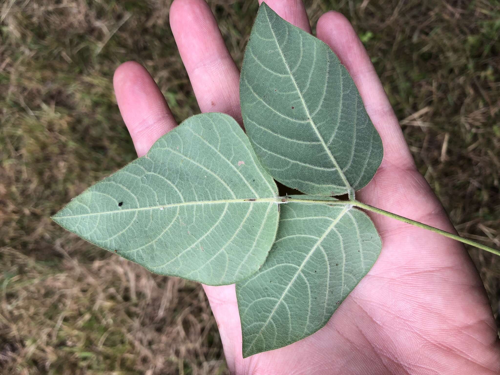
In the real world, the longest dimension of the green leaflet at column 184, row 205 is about 7.7 centimetres.
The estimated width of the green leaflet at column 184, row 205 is 5.2 centimetres.
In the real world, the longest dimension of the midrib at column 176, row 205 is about 7.8 centimetres.
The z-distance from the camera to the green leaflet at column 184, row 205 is 18.2 centimetres.
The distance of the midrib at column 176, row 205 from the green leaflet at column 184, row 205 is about 0.3 centimetres.
